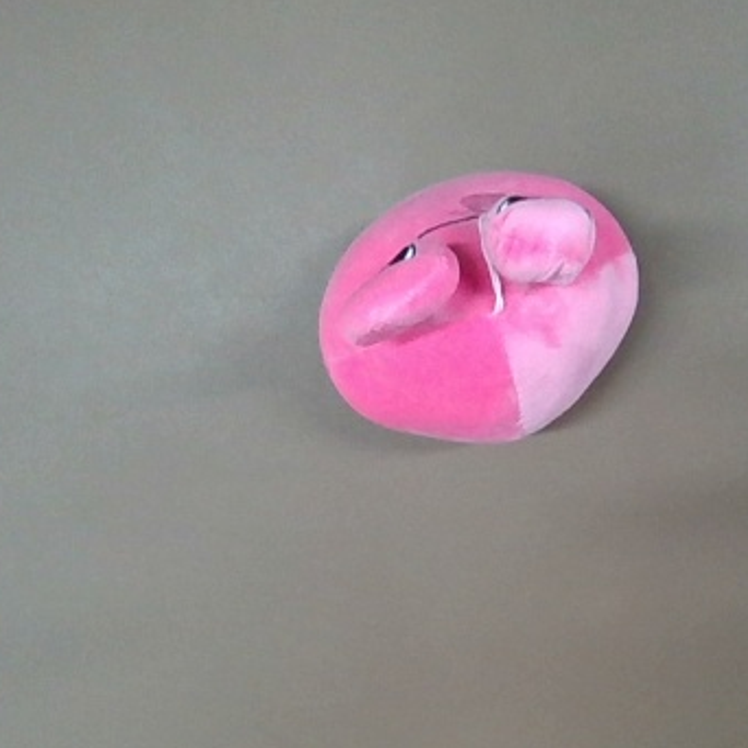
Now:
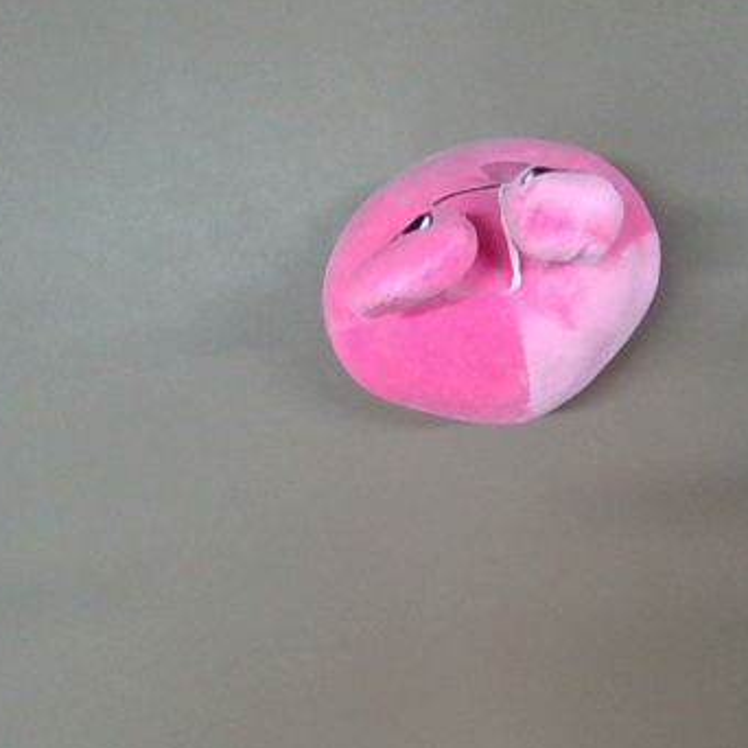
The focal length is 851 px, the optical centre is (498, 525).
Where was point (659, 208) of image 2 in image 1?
[635, 230]
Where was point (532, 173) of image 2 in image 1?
[507, 202]
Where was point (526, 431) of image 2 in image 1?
[520, 449]
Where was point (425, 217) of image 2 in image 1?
[409, 249]
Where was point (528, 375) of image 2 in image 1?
[517, 393]
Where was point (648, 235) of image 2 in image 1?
[624, 255]
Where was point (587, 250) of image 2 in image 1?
[562, 270]
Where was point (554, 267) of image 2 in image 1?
[534, 289]
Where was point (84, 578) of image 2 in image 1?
[103, 616]
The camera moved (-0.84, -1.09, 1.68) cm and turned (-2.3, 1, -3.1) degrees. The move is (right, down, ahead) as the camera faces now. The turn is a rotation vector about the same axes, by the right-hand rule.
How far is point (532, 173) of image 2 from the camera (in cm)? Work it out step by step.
Same point in image 1: (507, 202)
Lens distortion: small
With the camera's turn undone = (507, 202) rotated by (2.3, -1, 3.1) degrees = (511, 163)
Disparity in x = 511 - 532 = -21 px
Pixels from centre = 511 - 498 = 13 px
Depth = (focal length · move right - pixels from centre · move ahead) / disparity = (851 · (-0.84) - 13 · 1.68) / (-21) = (-714.84 - 21.84) / (-21) = -736.68 / (-21) = 35.1 cm
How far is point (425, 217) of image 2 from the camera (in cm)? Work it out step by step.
Same point in image 1: (409, 249)
Lens distortion: small
With the camera's turn undone = (409, 249) rotated by (2.3, -1, 3.1) degrees = (409, 205)
Disparity in x = 409 - 425 = -16 px
Pixels from centre = 409 - 498 = -89 px
Depth = (focal length · move right - pixels from centre · move ahead) / disparity = (851 · (-0.84) - (-89) · 1.68) / (-16) = (-714.84 - (-149.52)) / (-16) = -565.32 / (-16) = 35.3 cm
